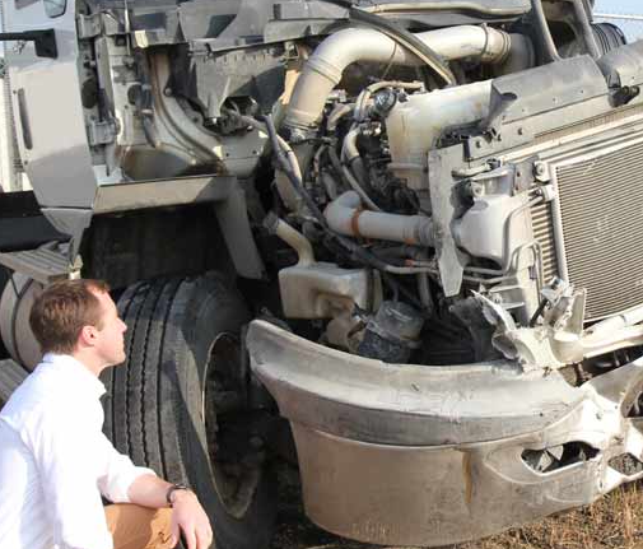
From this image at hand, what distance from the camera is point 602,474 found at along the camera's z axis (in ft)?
11.1

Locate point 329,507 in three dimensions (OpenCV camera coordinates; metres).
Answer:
(0.02, 0.72, 3.53)

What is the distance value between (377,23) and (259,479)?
1.78 meters

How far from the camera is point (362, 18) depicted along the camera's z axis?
174 inches

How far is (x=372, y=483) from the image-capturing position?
3364 mm

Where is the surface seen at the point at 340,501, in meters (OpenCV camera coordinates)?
(0.06, 0.69, 3.47)

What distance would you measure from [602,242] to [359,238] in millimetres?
854

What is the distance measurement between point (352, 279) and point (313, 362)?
1.69 feet

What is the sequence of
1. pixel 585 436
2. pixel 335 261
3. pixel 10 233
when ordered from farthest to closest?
1. pixel 10 233
2. pixel 335 261
3. pixel 585 436

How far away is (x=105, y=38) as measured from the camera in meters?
4.51

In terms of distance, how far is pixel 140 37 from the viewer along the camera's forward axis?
4370mm

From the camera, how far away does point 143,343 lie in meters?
3.98

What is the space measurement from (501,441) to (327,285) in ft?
3.13

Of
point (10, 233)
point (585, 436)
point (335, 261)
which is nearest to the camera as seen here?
point (585, 436)

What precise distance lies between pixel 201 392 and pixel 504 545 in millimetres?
1362

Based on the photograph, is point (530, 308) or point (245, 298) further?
point (245, 298)

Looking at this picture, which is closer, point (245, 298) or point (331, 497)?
point (331, 497)

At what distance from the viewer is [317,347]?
3.44 meters

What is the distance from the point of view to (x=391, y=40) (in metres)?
4.33

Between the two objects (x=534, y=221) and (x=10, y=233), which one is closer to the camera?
(x=534, y=221)

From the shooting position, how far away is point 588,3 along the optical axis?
5.47 meters

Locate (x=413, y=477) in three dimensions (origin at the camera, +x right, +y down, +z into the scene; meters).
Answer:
(0.26, 0.58, 3.29)

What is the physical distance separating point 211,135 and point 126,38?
0.52m
